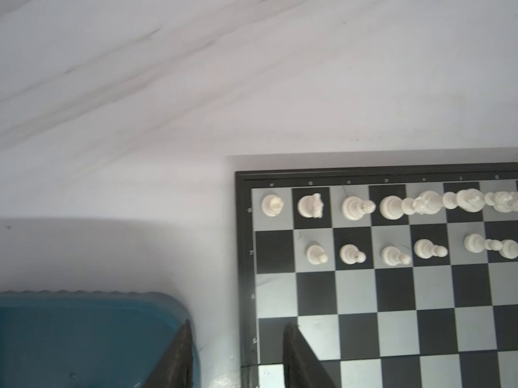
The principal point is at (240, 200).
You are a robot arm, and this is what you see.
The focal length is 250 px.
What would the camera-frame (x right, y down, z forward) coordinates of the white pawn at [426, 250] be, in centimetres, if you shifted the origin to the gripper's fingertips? 16.5, -0.7, 12.5
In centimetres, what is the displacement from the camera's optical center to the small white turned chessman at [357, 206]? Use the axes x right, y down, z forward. 9.8, 0.8, 20.7
